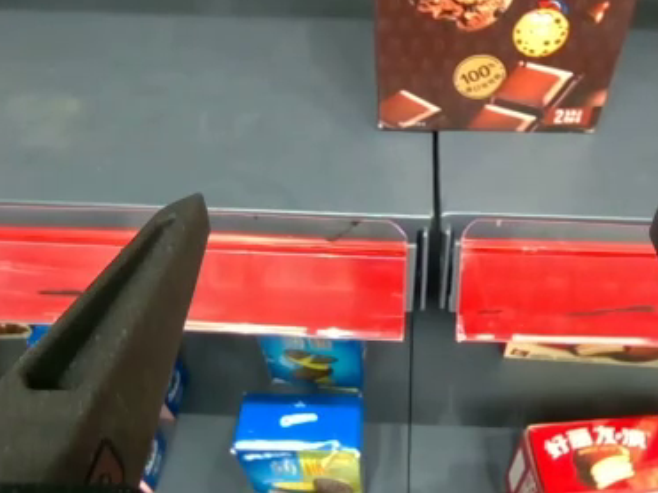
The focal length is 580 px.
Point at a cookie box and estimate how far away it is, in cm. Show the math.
Pixel: (511, 13)
Edges: (375, 23), (630, 23)
Span in pixels = 630 - 375 = 255 px
True span ≈ 9.3 cm
Depth = focal length * true span / span in pixels = 580 * 9.3 / 255 = 21.2 cm
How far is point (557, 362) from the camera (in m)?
0.645
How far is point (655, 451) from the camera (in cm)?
47.9
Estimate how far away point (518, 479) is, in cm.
52.2
